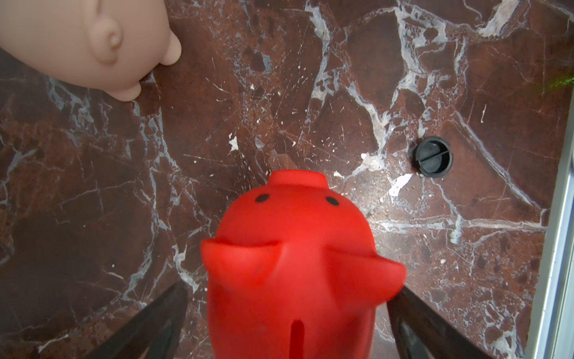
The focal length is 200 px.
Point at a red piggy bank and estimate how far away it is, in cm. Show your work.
Pixel: (300, 283)
Edge pixels: (204, 264), (402, 264)
Apparent span = 402 - 204 = 198 px
True span: about 7.2 cm
Distance from the camera = focal length * true span / apparent span = 200 * 7.2 / 198 = 7.3 cm
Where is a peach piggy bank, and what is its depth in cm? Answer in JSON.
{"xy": [96, 44], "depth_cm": 11.2}
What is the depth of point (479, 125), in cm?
19.4
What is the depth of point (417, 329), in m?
0.072
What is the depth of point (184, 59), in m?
0.184
